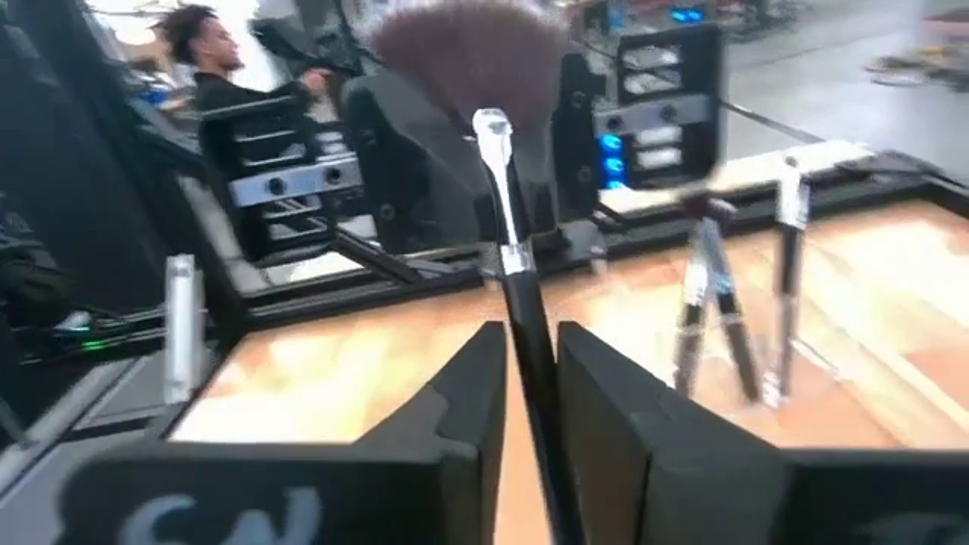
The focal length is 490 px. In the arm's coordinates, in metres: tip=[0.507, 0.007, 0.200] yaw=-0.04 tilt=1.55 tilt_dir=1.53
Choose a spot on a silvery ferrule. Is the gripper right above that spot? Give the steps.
Silvery ferrule: at (492, 137)
Where the gripper would land: (531, 357)
Error right in the image: about 0.002 m
Error up in the image: about 0.024 m
Image right, in the arm's axes = (cos(yaw), sin(yaw)) = (cos(-0.04), sin(-0.04)) = (0.999, -0.040)
Image up, in the arm's axes = (-sin(yaw), cos(yaw)) = (0.040, 0.999)
Move = error right * image right + error up * image up = 0.002 * (0.999, -0.040) + 0.024 * (0.040, 0.999) = (0.003, 0.024) m
New position = tip + move = (0.507, 0.007) + (0.003, 0.024) = (0.510, 0.031) m
Length of the move = sqrt(0.003^2 + 0.024^2) = 0.024 m
Lined up (within 0.02 m)? 0.024 >= 0.02, so no
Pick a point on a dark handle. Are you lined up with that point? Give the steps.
Dark handle: at (530, 356)
Where the gripper would land: (531, 357)
Error right in the image: about 0.000 m
Error up in the image: about -0.006 m
Image right, in the arm's axes = (cos(yaw), sin(yaw)) = (cos(-0.04), sin(-0.04)) = (0.999, -0.040)
Image up, in the arm's axes = (-sin(yaw), cos(yaw)) = (0.040, 0.999)
Move = error right * image right + error up * image up = 0.000 * (0.999, -0.040) + (-0.006) * (0.040, 0.999) = (0.000, -0.006) m
New position = tip + move = (0.507, 0.007) + (0.000, -0.006) = (0.507, 0.001) m
Length of the move = sqrt(0.000^2 + (-0.006)^2) = 0.006 m
Lined up (within 0.02 m)? 0.006 < 0.02, so yes
